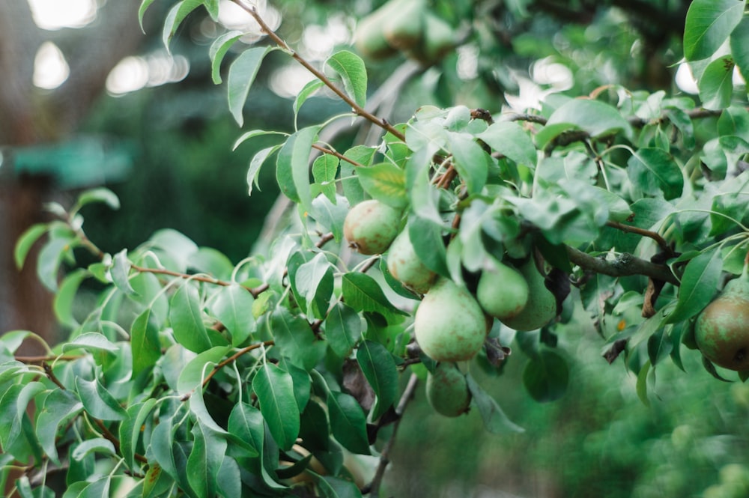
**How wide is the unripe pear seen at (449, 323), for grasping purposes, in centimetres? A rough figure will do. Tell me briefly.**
Approximately 5 centimetres.

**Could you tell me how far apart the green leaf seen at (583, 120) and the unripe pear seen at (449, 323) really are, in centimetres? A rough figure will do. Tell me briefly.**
Straight line: 18 centimetres.

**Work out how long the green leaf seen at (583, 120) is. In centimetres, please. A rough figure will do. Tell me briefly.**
around 7 centimetres

